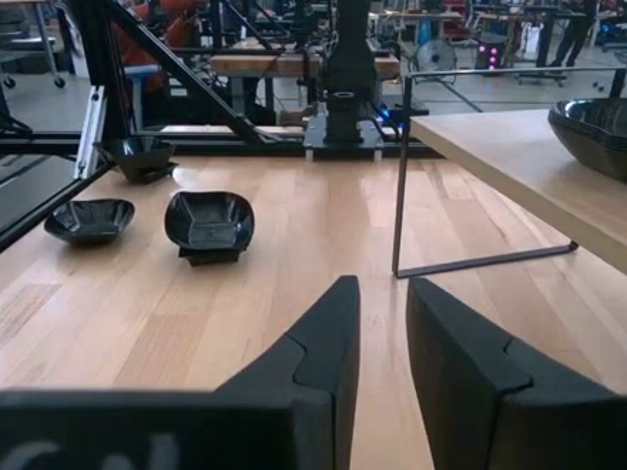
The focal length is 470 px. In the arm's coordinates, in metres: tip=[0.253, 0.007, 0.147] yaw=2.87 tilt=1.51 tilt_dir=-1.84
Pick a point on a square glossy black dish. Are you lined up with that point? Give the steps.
Square glossy black dish: pixel (208, 221)
Spot straight below the gripper: below the image
Gap right in the image ≈ -0.154 m
Gap up in the image ≈ 0.371 m
Image right, in the arm's axes = (cos(yaw), sin(yaw)) = (cos(2.87), sin(2.87)) = (-0.963, 0.268)
Image up, in the arm's axes = (-sin(yaw), cos(yaw)) = (-0.268, -0.963)
Move = gap right × image right + gap up × image up = -0.154 × (-0.963, 0.268) + 0.371 × (-0.268, -0.963) = (0.049, -0.399) m
Goal = tip + move = (0.253, 0.007) + (0.049, -0.399) = (0.302, -0.392) m
Distance to move = √(0.049² + (-0.399)²) = 0.402 m
Lined up (within 0.02 m)? 0.402 ≥ 0.02, so no
